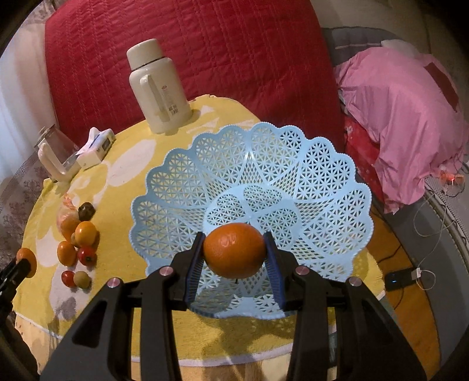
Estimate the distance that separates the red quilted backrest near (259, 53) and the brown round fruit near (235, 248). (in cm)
~99.2 centimetres
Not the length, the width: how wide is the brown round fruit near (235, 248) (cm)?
~3.7 centimetres
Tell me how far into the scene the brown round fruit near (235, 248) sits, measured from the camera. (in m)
~0.097 metres
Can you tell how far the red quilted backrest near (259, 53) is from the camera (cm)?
~72.8 centimetres
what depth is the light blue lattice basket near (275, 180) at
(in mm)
~217 millimetres
